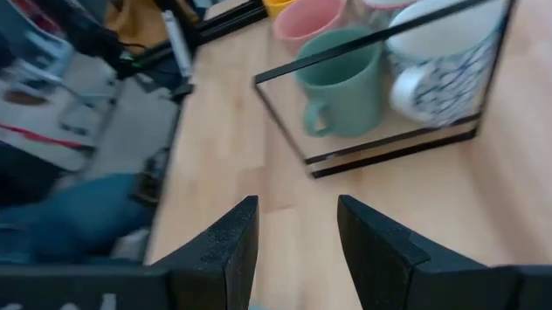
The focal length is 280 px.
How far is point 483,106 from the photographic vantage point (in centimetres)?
28.6

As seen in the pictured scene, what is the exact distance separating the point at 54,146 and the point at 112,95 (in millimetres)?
712

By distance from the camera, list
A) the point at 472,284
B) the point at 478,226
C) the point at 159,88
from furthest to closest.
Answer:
1. the point at 159,88
2. the point at 478,226
3. the point at 472,284

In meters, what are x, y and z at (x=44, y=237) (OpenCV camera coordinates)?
(-0.558, 0.198, 0.670)

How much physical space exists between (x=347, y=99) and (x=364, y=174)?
121 mm

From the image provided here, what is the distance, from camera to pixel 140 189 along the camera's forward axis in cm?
45.0

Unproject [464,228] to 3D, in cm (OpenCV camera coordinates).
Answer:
(19.1, 7.4, 28.5)

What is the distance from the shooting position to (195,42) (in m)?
0.716

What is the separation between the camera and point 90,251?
73.0 centimetres

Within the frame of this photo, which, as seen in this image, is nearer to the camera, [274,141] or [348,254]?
[348,254]

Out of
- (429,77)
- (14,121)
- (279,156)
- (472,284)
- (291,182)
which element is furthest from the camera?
(14,121)

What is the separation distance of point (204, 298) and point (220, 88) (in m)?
0.573

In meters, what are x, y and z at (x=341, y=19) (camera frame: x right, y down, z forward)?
(0.074, -0.154, 0.322)

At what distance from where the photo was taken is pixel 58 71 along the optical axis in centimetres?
246.9

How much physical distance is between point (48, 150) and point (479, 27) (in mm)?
2742

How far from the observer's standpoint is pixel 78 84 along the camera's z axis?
269.6 cm

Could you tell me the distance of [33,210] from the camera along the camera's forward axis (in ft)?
2.340

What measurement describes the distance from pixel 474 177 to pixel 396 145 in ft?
0.284

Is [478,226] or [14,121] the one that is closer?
[478,226]

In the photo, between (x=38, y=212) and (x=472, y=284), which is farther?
(x=38, y=212)

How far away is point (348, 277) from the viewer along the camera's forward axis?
304 mm

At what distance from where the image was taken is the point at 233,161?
1.519 ft

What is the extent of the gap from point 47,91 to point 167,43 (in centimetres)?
237.5
